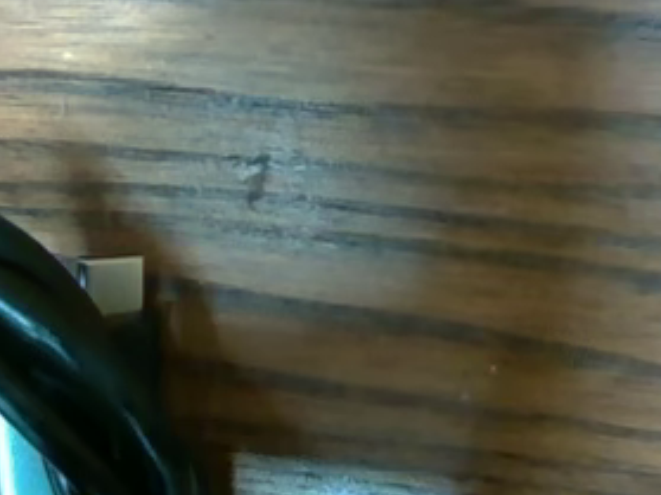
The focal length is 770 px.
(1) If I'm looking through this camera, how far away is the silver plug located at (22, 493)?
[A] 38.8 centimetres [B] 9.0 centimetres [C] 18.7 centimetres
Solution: B
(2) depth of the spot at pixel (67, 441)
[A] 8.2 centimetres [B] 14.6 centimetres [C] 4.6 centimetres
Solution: A
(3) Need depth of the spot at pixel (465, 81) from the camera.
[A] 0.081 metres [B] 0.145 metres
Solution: A
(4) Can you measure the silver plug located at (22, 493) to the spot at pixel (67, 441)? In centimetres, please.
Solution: 1.4 centimetres
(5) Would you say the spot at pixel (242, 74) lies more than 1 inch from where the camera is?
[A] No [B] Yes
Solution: B
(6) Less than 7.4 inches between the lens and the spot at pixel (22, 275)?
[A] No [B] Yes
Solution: B
